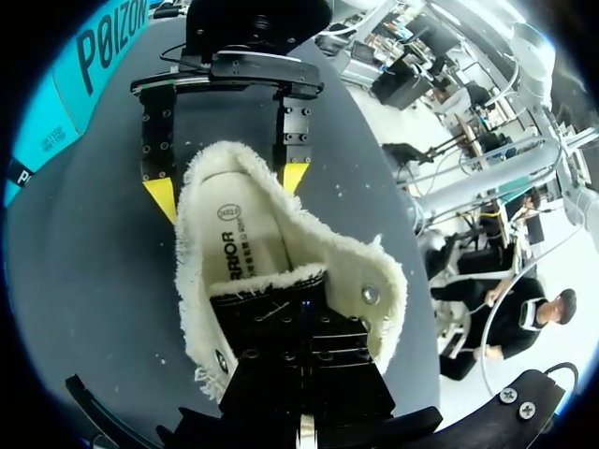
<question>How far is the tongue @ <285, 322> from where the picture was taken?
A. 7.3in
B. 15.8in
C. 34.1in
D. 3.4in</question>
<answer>D.</answer>
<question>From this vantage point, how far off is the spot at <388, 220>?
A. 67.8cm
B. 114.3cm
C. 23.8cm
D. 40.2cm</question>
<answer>C.</answer>
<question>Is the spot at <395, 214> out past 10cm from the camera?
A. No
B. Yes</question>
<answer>B.</answer>
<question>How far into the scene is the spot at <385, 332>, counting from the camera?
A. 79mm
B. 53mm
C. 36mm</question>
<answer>A.</answer>
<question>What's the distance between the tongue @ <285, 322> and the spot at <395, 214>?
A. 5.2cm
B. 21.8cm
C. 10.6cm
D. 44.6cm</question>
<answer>B.</answer>
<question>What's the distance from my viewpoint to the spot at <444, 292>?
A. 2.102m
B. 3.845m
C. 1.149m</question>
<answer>C.</answer>
